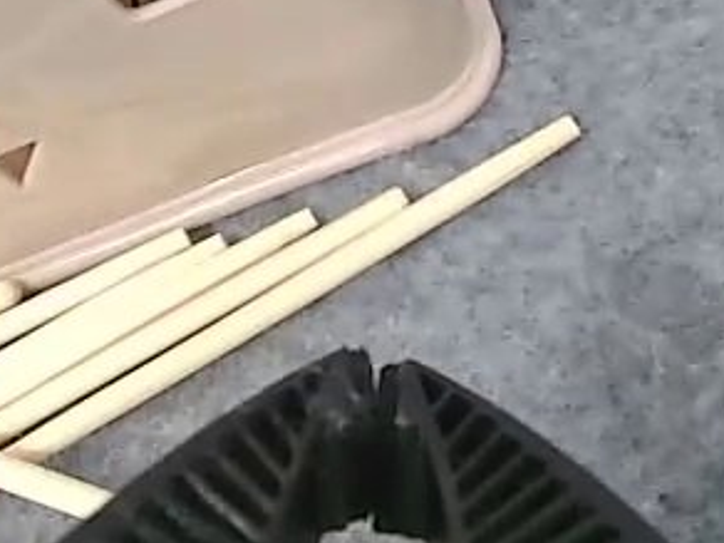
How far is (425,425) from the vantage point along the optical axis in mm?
118

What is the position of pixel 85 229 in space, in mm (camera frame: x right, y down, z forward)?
(-51, -8, 215)

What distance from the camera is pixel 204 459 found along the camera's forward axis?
4.36 inches

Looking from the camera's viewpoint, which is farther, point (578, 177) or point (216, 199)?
point (216, 199)

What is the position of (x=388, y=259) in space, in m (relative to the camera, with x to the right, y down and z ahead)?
(0.005, -0.002, 0.203)

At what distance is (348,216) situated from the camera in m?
0.205

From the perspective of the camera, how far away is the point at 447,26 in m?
0.196

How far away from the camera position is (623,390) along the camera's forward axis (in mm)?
178

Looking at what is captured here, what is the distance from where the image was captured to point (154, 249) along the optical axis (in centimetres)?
21.5

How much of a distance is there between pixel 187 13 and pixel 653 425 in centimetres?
9.6

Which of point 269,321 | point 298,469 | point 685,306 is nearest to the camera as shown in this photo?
point 298,469

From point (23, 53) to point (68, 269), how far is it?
0.059 m

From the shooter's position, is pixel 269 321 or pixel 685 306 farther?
pixel 269 321

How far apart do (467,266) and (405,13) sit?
0.045m

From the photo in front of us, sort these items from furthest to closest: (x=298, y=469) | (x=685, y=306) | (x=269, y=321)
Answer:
(x=269, y=321)
(x=685, y=306)
(x=298, y=469)

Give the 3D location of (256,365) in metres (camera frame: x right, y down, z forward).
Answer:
(-0.019, 0.017, 0.205)

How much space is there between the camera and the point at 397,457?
0.123 m

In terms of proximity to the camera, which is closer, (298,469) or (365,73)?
(298,469)

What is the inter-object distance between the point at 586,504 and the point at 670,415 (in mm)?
75

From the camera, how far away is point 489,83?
20.9cm

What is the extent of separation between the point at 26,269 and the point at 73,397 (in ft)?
0.092

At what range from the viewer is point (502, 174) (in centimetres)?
19.8

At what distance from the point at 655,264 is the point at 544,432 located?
34mm
